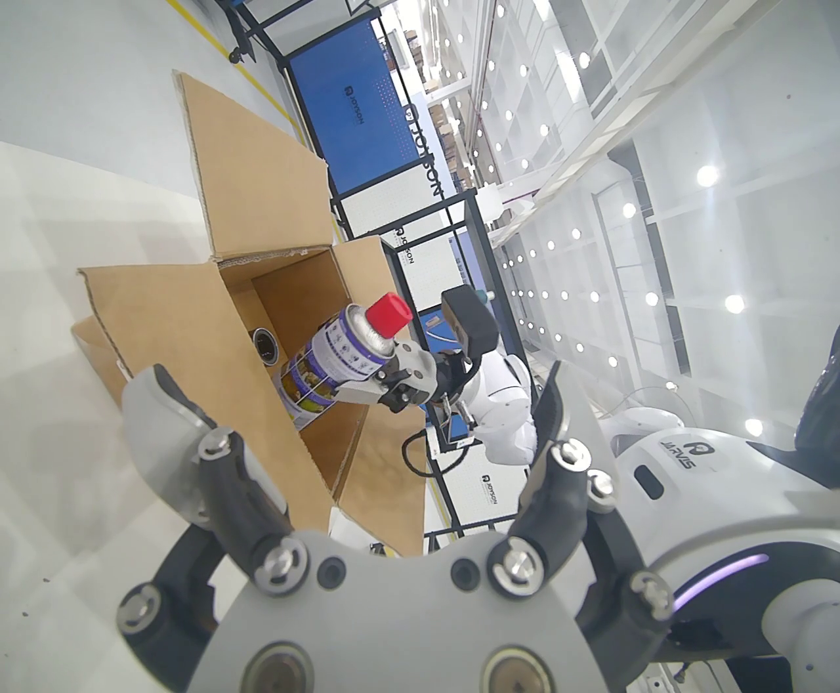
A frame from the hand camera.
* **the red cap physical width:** 36 millimetres
